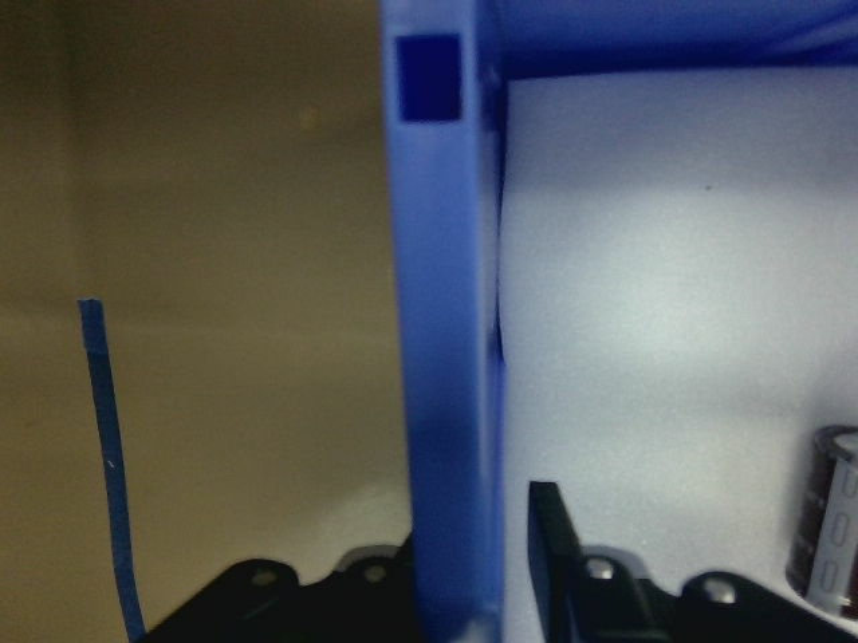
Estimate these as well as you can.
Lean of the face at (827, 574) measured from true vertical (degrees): 55
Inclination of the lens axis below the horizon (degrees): 73
